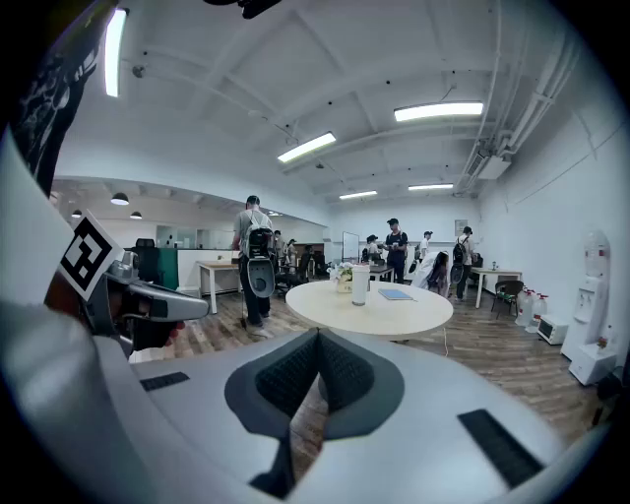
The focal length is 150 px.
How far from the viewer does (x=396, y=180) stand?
413.9 cm

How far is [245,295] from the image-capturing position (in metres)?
1.87

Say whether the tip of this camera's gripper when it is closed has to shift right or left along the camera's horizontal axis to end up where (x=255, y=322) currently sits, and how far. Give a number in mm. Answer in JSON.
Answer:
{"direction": "left", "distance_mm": 860}

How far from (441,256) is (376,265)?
5.980ft

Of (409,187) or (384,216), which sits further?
(384,216)

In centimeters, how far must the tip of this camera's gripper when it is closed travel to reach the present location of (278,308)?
272.7

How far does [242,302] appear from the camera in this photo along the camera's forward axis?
256.9 cm

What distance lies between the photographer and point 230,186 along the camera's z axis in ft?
10.07

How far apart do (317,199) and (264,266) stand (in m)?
4.61

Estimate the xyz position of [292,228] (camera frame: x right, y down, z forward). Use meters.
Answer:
(-0.995, -0.961, 5.648)

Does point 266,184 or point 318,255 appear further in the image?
point 318,255

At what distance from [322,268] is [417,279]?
4332 millimetres

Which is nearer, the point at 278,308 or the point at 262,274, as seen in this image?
the point at 262,274

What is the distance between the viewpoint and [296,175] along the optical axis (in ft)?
15.19

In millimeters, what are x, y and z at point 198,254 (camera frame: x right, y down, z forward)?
(-2443, 16, 2539)

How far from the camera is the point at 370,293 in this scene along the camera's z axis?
3.077 feet

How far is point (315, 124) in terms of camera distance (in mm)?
2584

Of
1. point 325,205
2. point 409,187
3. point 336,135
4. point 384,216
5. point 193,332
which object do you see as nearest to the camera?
point 193,332

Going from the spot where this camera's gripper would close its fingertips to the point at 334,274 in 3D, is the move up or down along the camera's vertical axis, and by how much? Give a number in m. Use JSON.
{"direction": "down", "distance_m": 0.081}

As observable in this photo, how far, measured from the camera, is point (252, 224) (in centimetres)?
168.7

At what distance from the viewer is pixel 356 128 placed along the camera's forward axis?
261.6 centimetres

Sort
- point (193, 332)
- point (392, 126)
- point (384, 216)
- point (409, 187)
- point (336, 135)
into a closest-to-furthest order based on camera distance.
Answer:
point (193, 332), point (392, 126), point (336, 135), point (409, 187), point (384, 216)

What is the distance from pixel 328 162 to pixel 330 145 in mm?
629

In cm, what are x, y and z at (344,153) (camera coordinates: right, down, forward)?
(62.9, -249.3, 324.0)

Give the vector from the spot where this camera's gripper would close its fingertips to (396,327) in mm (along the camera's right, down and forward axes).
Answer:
(290, 216, 368)

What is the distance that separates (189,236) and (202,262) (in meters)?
1.22

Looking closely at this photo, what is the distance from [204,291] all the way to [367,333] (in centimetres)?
339.2
